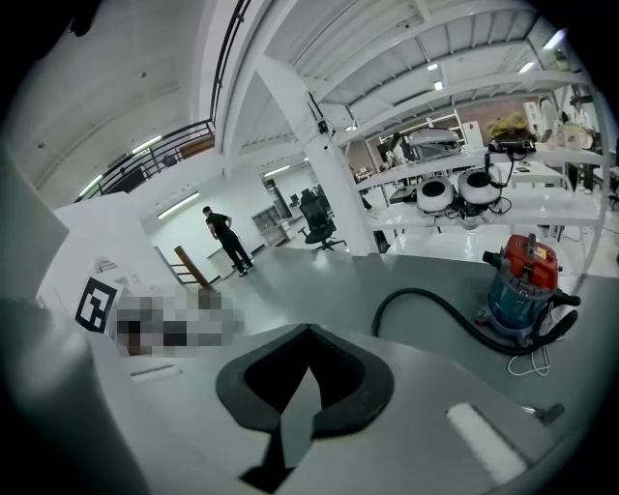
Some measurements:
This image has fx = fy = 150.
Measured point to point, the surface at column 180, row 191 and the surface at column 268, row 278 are 3.33 meters apart.
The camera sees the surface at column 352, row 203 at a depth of 1.32 meters.
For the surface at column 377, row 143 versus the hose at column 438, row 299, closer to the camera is the hose at column 438, row 299.
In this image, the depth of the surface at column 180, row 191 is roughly 2.88 meters.
